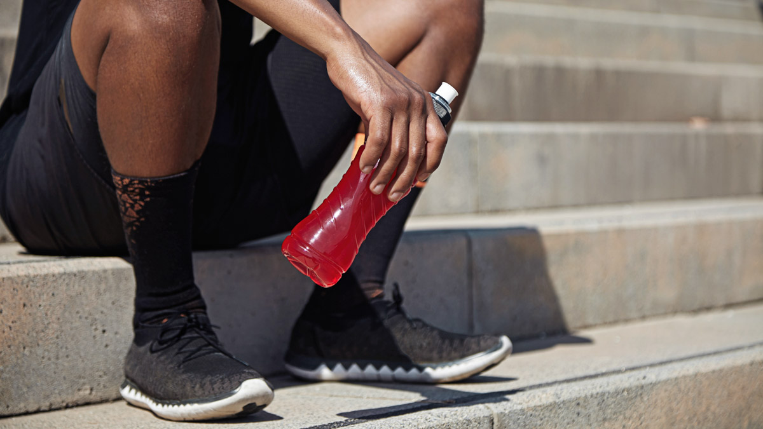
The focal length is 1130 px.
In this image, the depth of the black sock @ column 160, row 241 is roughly 1.26 meters.
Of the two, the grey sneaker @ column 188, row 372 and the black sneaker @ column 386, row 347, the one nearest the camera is the grey sneaker.
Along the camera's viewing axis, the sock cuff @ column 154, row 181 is 1.24 meters out.
